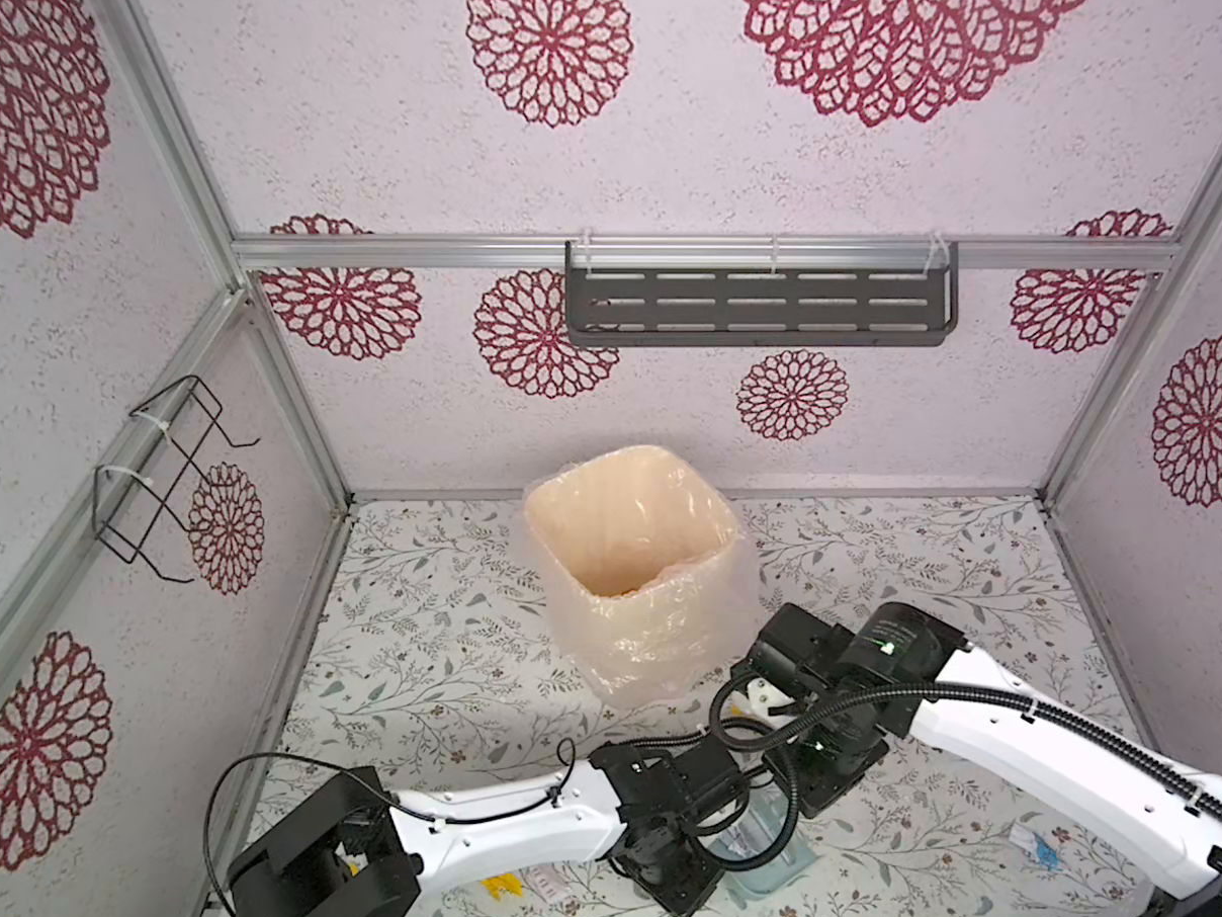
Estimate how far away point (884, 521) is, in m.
1.210
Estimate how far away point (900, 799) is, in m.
0.918
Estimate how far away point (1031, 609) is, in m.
1.101
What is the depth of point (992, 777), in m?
0.937
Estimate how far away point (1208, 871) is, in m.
0.416
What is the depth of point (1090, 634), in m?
1.074
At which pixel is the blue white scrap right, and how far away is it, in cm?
(1029, 840), 86.9 cm
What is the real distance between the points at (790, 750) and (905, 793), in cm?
34.4
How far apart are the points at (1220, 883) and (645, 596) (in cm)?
51.1
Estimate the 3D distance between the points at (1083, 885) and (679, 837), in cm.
50.2
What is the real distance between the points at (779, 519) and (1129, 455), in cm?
51.2
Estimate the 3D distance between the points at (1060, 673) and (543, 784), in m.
0.796
